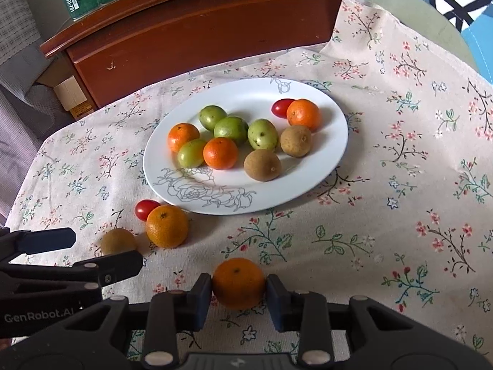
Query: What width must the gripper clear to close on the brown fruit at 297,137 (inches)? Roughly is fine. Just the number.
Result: 1
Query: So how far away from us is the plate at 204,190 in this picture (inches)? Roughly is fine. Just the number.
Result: 9
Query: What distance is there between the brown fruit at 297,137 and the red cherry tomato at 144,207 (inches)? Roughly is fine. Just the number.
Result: 6
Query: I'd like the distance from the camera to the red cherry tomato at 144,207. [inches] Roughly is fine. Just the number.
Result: 9
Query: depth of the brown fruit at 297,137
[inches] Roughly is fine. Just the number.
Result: 8
